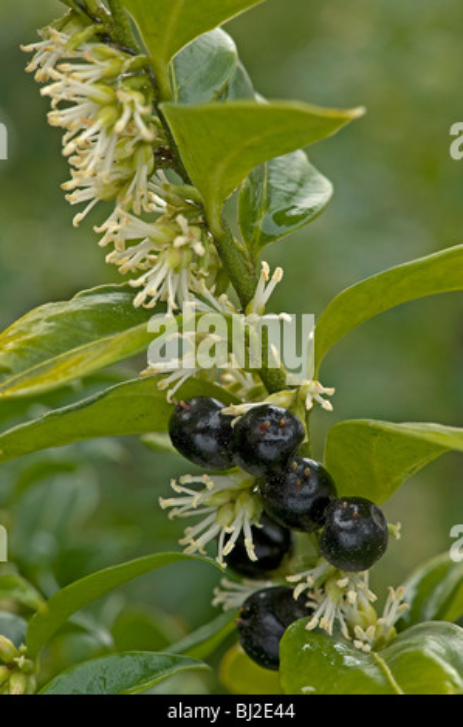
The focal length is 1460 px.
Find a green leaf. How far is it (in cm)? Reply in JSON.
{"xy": [243, 139], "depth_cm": 15.4}
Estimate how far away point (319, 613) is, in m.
0.178
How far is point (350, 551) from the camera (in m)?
0.173
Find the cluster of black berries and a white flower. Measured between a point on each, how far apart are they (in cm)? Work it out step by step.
Cluster of black berries: pixel (281, 505), depth ≈ 17.4 cm
White flower: pixel (349, 605), depth ≈ 18.2 cm
Gap across the image ≈ 1.6 cm
Depth gap = 18.2 − 17.4 = 0.8 cm
Distance = √(gap across the image² + depth gap²) = √(1.6² + 0.8²) = 1.8 cm
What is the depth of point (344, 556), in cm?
17.4
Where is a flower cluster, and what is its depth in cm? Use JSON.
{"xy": [123, 161], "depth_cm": 16.8}
